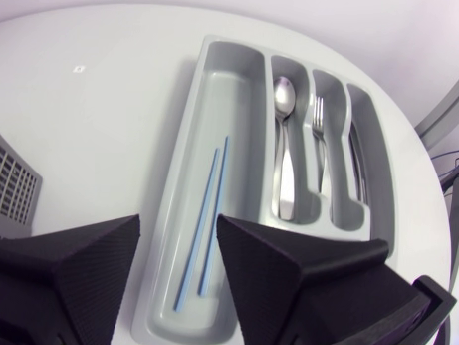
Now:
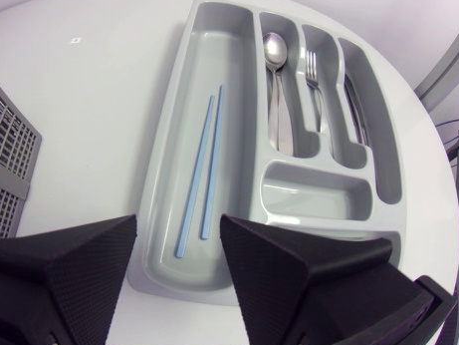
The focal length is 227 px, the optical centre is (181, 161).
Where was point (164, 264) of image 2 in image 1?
[164, 318]
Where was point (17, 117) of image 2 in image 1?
[17, 162]
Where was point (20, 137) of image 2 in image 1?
[21, 182]
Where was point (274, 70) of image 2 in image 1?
[281, 119]
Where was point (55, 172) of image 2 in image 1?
[56, 218]
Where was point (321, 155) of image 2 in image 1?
[320, 221]
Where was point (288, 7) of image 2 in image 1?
[298, 45]
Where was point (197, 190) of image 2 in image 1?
[198, 250]
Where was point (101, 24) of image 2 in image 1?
[105, 52]
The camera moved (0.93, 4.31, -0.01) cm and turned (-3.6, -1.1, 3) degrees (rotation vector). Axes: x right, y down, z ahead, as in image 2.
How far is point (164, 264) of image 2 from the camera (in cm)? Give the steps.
Same point in image 1: (164, 318)
Lens distortion: too large to triangulate
Depth by eye ≈ 18.2 cm
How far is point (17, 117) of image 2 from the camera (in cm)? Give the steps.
Same point in image 1: (17, 162)
Lens distortion: too large to triangulate
Depth by eye ≈ 18.4 cm
